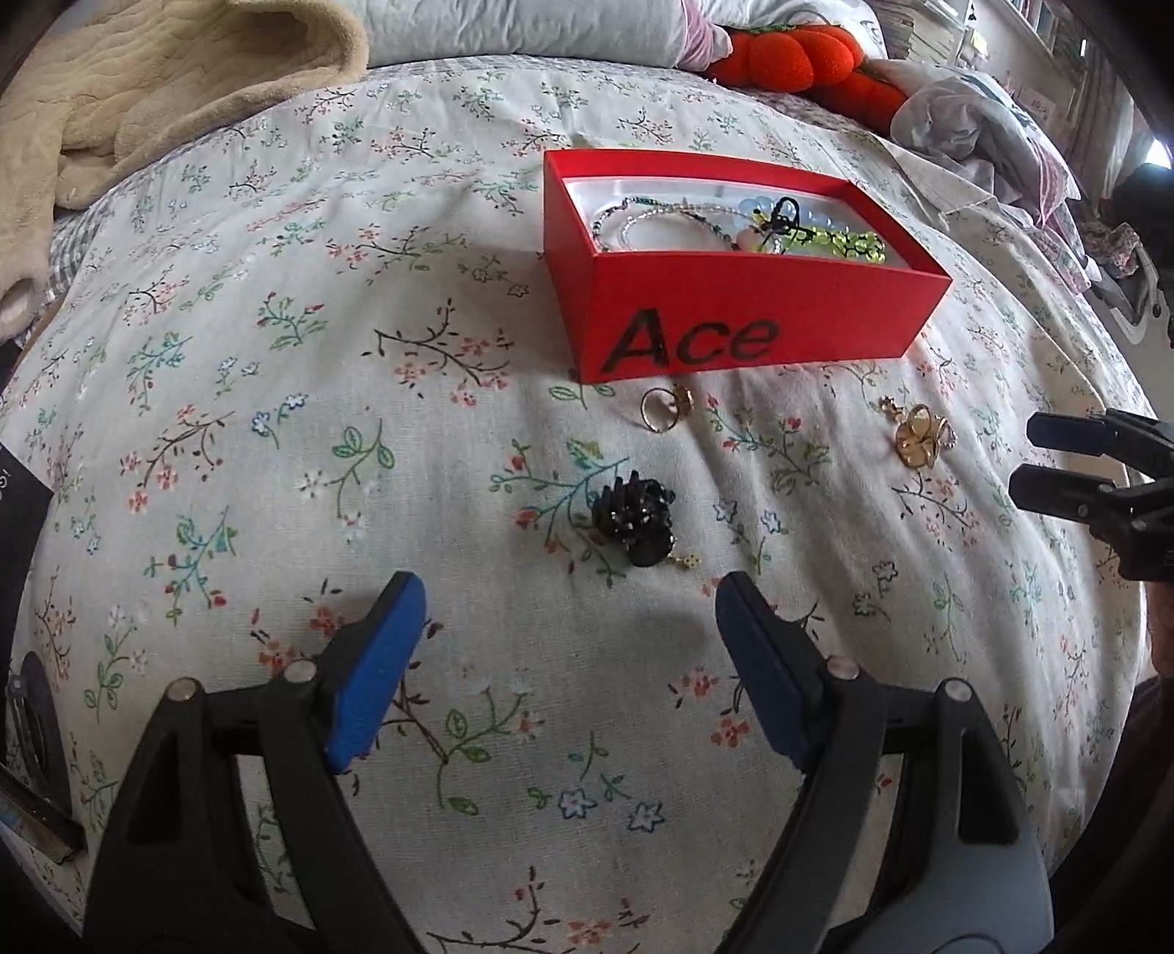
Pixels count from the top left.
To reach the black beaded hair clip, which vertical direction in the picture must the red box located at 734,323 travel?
Down.
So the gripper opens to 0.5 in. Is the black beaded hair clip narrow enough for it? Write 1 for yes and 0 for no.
0
